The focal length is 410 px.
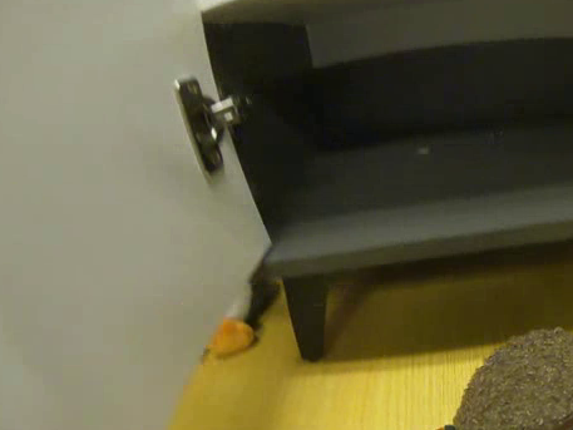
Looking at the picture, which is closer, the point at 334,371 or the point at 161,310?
the point at 161,310

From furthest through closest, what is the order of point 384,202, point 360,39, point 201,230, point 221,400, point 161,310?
point 360,39, point 221,400, point 384,202, point 201,230, point 161,310

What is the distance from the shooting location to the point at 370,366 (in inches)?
11.53

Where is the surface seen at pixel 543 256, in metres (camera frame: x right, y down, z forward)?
(0.243, 0.043, 0.323)

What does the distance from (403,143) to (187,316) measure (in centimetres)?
32.7

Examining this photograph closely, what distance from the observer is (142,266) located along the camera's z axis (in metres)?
0.167

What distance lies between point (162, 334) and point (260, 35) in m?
0.302

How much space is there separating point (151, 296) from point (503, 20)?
481 mm

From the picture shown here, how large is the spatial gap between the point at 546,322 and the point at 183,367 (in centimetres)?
26.3

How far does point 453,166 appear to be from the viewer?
1.007 ft

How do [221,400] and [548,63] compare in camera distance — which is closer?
[221,400]

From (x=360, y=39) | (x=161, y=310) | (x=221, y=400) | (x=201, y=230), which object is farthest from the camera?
(x=360, y=39)

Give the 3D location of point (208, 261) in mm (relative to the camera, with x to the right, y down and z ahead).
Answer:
(-42, 25, 210)

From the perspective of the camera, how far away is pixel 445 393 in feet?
0.779

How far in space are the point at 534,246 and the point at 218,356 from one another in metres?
0.350

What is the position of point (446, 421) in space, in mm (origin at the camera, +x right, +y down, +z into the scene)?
(93, 155, 215)

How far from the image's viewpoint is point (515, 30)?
0.386m

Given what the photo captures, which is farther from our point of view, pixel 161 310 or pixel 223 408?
pixel 223 408

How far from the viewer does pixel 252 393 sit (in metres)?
0.320

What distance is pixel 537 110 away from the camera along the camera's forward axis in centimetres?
40.8

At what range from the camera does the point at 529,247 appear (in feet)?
1.129

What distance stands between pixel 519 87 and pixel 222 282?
1.386 feet

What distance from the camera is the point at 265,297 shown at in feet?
1.427
